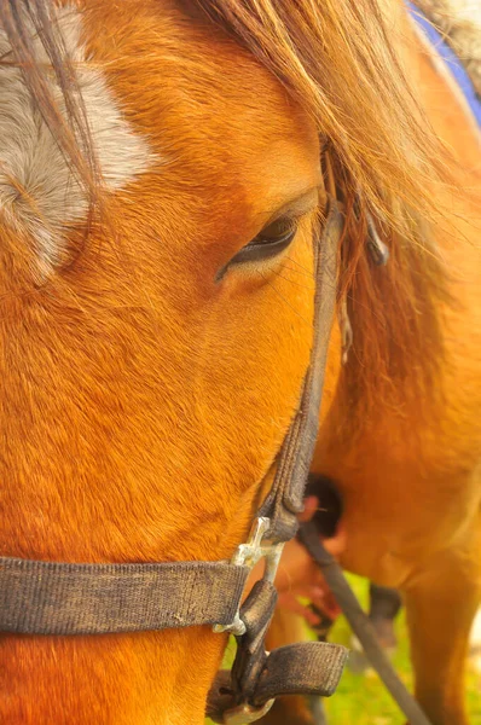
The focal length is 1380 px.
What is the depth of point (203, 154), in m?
0.730
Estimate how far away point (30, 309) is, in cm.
70.7
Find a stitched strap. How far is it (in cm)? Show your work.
Location: (311, 393)
Opposite edges: (279, 540), (337, 204)
Apparent size = √((337 - 279)² + (540 - 204)²) = 341 px
Actual size ≈ 21.0 cm
Depth = focal length × actual size / apparent size = 1380 × 21.0 / 341 = 85.0 cm
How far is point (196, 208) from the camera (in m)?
0.726
